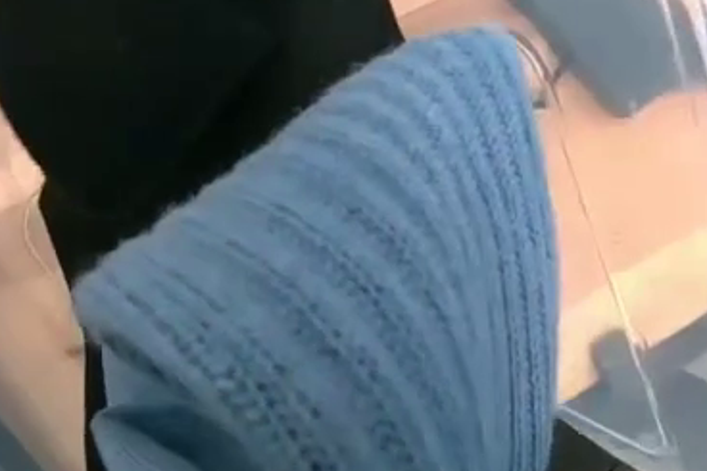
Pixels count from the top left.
The sideways and vertical offset from the gripper's axis to the black cloth at (164, 75) is 2 inches left and 2 inches up.
In my own camera frame, to point at the teal-blue cloth at (377, 308) I have to go up.
